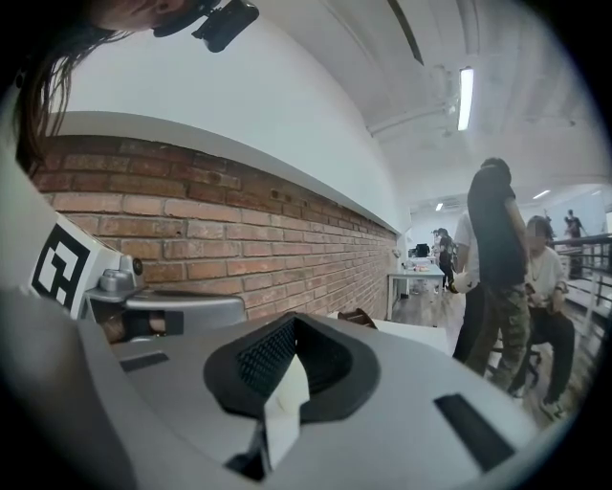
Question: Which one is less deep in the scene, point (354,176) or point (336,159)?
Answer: point (336,159)

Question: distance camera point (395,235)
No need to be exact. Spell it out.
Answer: two hundred fifty-four centimetres

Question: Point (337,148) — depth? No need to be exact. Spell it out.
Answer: seventy-three centimetres

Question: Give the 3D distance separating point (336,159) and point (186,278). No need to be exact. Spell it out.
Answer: eighty-four centimetres

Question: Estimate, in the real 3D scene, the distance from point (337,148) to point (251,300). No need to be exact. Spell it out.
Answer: eighty-eight centimetres

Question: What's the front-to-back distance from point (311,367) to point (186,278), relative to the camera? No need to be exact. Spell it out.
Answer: twenty-five centimetres

